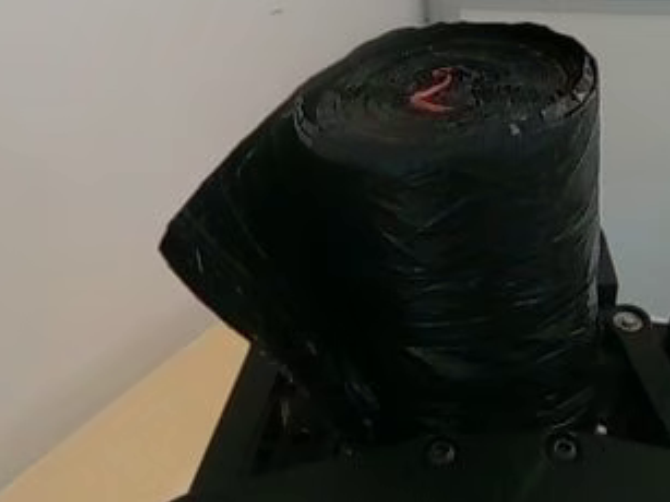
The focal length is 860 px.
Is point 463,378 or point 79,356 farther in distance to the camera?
point 79,356

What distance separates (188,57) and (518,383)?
45.3 centimetres

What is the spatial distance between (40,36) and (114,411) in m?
0.207

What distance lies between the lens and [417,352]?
12.7 cm

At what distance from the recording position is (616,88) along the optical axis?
784 millimetres

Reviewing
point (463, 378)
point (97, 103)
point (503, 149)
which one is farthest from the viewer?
point (97, 103)

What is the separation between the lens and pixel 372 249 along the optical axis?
4.61 inches

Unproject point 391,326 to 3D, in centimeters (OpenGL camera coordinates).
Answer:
(0.8, -1.1, -12.5)

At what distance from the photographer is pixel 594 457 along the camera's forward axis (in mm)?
117

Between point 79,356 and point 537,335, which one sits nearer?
point 537,335

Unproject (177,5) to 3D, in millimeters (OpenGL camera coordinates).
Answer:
(-94, 148, -525)

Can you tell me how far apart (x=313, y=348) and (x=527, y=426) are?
36mm

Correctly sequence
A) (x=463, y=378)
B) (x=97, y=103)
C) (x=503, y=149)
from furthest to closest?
(x=97, y=103), (x=463, y=378), (x=503, y=149)

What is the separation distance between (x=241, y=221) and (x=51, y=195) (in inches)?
15.26

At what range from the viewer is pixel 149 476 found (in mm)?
525

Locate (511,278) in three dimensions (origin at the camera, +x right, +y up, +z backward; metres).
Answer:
(0.024, -0.004, -0.118)

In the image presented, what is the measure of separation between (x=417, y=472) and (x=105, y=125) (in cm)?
42.1

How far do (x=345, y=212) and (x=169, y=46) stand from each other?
1.443 feet

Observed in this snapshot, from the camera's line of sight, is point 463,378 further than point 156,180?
No

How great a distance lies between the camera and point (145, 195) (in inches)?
21.40

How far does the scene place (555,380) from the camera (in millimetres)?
131

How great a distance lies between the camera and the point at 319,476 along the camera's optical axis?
12.0 centimetres

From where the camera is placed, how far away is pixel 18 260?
478mm
